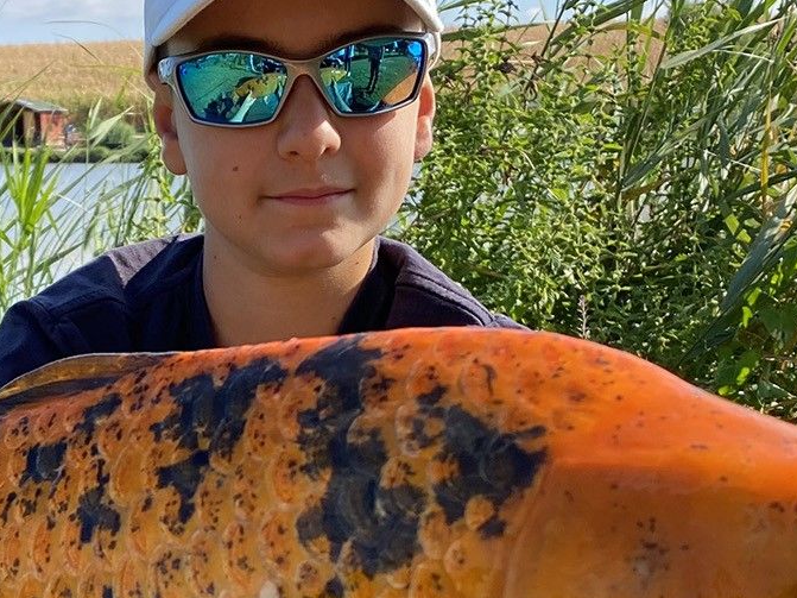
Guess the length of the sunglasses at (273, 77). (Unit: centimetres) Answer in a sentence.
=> It comes to about 13.5 centimetres.
